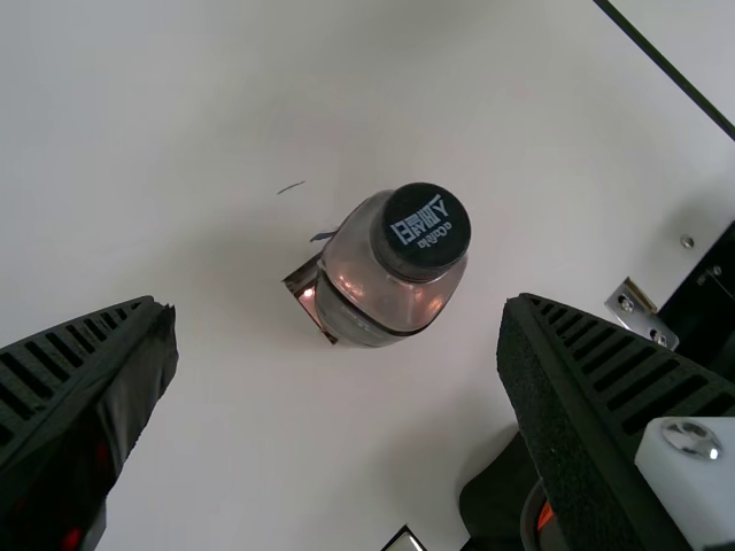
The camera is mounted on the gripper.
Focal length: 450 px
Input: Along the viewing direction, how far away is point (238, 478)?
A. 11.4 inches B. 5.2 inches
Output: A.
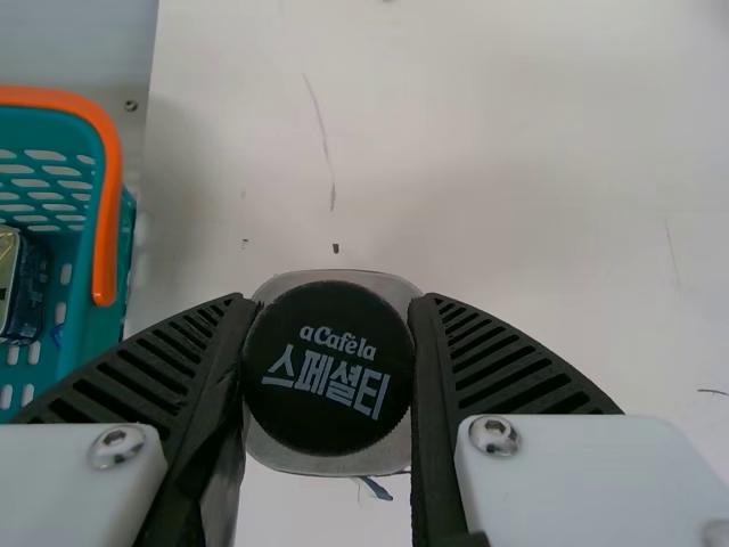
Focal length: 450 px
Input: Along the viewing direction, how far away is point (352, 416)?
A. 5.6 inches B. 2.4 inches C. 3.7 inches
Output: C.
